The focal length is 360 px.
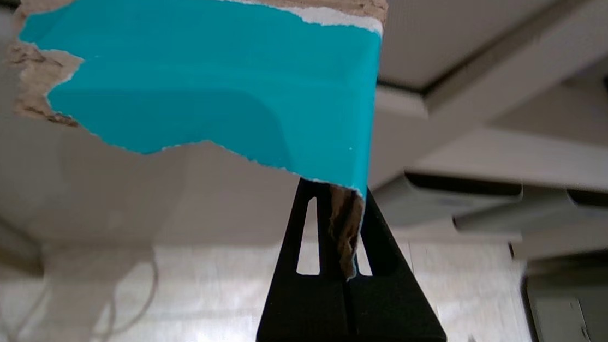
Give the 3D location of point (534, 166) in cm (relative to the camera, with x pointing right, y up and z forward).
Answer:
(31.7, 0.7, 49.2)

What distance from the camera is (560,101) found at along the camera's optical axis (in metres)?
0.573

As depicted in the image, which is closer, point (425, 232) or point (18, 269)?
point (18, 269)

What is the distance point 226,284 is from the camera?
0.697 meters

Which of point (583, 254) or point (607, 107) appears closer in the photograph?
point (607, 107)

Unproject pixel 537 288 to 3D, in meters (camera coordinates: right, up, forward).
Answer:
(0.617, -0.310, 0.933)

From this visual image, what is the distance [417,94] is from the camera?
249 mm

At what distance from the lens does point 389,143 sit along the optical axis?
29.5cm

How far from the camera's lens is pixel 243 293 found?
2.307 ft

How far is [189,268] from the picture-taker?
0.681m

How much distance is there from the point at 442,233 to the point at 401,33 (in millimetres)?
822

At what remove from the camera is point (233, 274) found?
70.9cm

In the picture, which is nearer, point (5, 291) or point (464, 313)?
point (5, 291)

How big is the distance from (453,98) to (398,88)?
0.036 meters

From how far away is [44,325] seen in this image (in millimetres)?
575

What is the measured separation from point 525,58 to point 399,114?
0.079m

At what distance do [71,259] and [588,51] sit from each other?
0.740 metres
